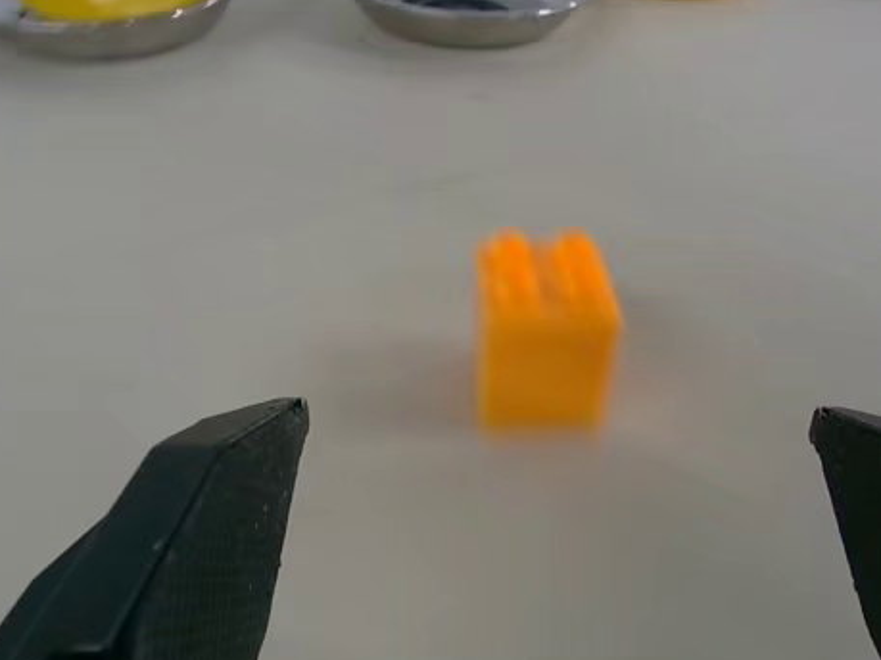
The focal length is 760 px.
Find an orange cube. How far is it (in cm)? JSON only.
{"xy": [549, 311], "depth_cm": 18.0}
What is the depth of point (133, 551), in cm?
6.2
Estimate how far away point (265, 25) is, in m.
0.391
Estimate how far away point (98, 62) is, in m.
0.356
